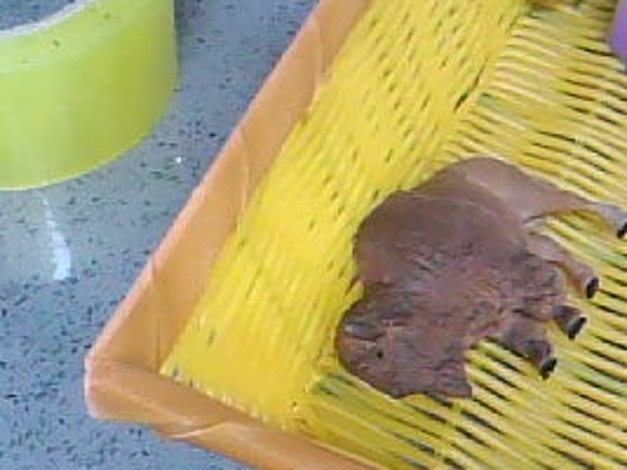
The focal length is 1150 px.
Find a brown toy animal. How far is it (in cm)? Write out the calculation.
Location: (456, 259)
Edge pixels: (359, 230), (574, 335)
Size in pixels = √((574 - 359)² + (335 - 230)²) = 239 px
Actual size ≈ 6.1 cm
Depth = focal length × actual size / size in pixels = 1150 × 6.1 / 239 = 29.4 cm
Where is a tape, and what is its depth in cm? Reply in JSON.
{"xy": [34, 104], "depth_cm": 33.3}
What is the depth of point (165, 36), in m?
0.356
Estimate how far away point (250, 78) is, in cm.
37.9
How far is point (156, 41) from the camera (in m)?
0.351
